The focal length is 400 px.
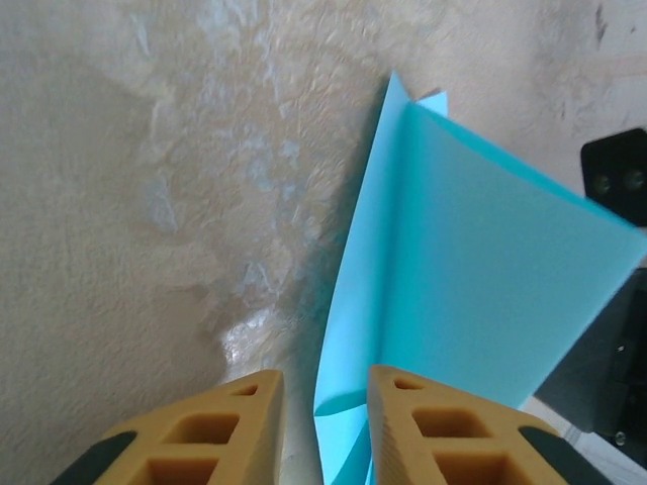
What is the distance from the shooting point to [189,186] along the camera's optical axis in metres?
0.08

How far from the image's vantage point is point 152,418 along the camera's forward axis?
2.70 inches

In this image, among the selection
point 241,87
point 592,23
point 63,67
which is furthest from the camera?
point 592,23

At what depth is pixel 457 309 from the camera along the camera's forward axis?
11.2 centimetres

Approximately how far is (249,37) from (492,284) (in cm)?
8.5

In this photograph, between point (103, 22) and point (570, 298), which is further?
point (570, 298)

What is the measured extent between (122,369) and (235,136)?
0.176 ft

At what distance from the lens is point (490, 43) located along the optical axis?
0.16 m

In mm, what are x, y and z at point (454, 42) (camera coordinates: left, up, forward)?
(-48, 70, 140)

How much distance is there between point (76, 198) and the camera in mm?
67

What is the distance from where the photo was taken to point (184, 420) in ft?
0.23

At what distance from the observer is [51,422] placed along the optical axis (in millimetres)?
71

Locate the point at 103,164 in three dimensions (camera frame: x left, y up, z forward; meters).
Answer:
(0.038, 0.013, 0.069)

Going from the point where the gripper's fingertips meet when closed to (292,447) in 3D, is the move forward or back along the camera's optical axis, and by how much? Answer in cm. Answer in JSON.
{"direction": "forward", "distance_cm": 2.8}

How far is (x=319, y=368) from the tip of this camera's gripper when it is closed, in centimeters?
2.8

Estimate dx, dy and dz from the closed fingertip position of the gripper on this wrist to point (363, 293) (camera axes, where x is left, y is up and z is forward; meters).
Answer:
(-0.013, 0.017, 0.034)

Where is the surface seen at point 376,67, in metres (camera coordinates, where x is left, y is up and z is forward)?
(-0.017, 0.050, 0.113)

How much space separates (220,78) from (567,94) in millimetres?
242

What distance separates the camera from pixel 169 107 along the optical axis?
0.07 m

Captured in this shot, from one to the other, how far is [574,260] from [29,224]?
110mm

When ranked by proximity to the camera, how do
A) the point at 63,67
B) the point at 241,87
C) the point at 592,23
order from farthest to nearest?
the point at 592,23, the point at 241,87, the point at 63,67

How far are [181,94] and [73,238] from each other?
33 millimetres

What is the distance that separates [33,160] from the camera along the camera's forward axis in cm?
6.2

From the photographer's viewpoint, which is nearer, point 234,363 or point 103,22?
point 103,22

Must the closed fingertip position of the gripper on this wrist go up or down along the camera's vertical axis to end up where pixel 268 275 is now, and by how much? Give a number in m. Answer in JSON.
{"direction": "up", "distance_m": 0.025}

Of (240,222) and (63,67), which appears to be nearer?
(63,67)
